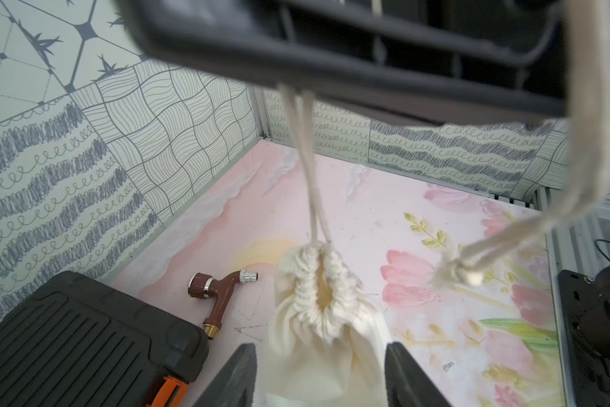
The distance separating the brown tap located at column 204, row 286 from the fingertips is 37.6 cm.
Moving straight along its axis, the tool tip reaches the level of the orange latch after 11.8 cm.
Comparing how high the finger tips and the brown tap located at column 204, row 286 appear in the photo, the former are lower.
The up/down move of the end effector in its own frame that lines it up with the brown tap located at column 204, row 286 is 19.8 cm down.
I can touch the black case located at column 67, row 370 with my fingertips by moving 30.1 cm to the left, 20.3 cm down and 12.6 cm forward.
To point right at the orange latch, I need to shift 17.9 cm to the left and 22.9 cm down.
